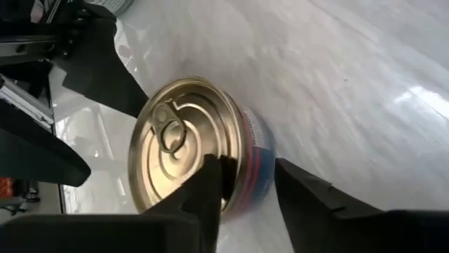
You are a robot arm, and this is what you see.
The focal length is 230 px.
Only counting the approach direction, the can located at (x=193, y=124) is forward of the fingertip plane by 2 cm.
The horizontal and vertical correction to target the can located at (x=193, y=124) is 3 cm left and 1 cm up.
